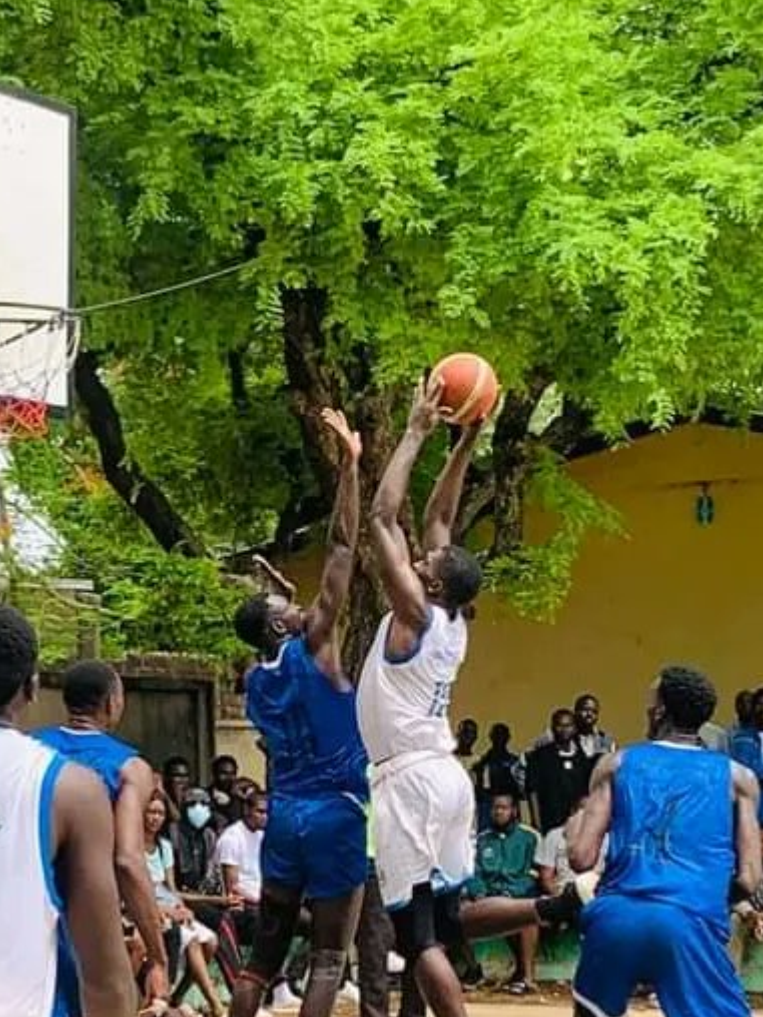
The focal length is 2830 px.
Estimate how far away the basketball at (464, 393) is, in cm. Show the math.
Edge pixels: (464, 352), (464, 425)
Actual size: about 26.6 cm
Size in pixels = 425 - 352 = 73 px
Depth = focal length * actual size / size in pixels = 2830 * 26.6 / 73 = 1031.2 cm
